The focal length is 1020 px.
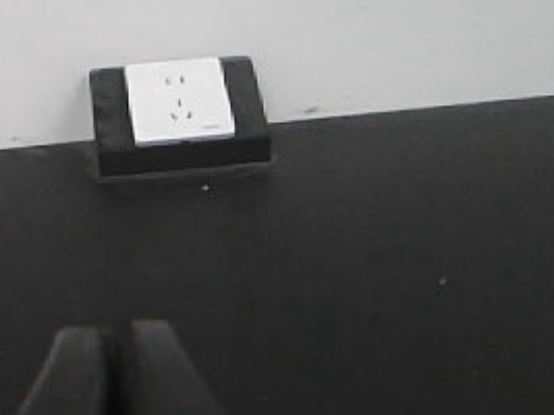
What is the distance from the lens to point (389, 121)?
943mm

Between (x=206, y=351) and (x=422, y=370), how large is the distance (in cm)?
12.1

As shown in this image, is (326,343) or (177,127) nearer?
(326,343)

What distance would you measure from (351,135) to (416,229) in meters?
0.180

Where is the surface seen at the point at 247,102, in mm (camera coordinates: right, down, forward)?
(-24, -90, 876)

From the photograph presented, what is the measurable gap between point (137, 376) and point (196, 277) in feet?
1.928

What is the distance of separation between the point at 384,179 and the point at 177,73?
200 millimetres

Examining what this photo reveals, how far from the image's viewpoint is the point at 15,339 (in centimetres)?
61.7

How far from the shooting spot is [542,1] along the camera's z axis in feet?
3.140

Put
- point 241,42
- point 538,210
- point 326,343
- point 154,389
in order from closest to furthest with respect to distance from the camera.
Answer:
point 154,389
point 326,343
point 538,210
point 241,42

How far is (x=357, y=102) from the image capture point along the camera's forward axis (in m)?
0.962

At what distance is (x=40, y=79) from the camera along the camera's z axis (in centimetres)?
88.3

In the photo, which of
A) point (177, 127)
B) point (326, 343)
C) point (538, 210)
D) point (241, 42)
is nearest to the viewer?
point (326, 343)

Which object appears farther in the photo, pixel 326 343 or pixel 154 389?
pixel 326 343

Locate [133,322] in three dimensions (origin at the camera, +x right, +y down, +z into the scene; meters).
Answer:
(-0.088, 0.072, 0.633)

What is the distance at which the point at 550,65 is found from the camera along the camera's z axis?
0.989m

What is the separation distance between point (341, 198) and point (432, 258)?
10.9 centimetres

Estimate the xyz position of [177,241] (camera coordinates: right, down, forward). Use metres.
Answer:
(-0.071, 0.025, 0.735)

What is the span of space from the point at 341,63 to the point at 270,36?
0.072m

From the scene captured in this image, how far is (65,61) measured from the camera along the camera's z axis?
88.1 centimetres

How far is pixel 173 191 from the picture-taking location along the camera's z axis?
0.810 metres

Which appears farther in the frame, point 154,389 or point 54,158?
point 54,158

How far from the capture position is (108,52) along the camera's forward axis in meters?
0.886
